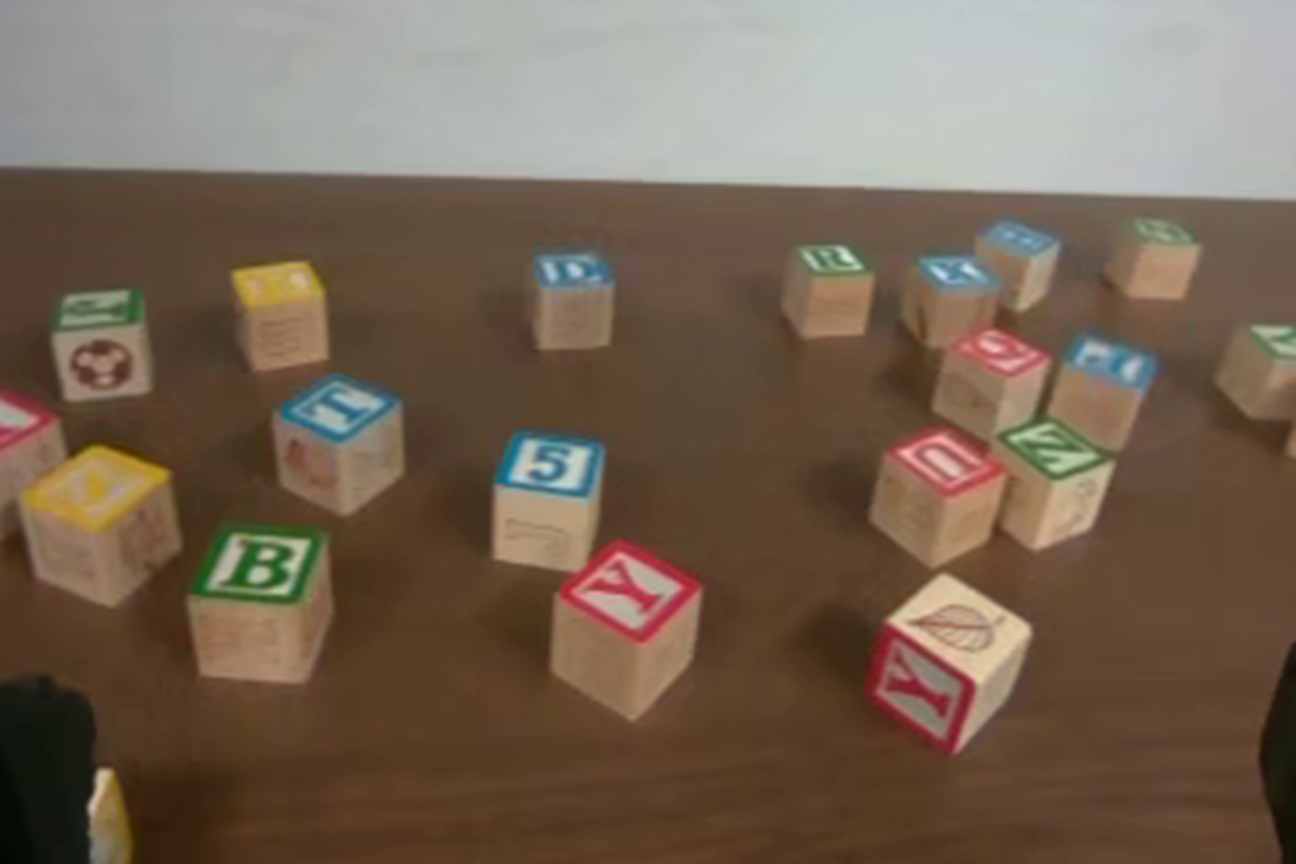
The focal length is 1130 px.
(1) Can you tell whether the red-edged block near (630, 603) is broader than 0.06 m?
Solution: No
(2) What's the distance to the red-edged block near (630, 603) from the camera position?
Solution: 0.304 m
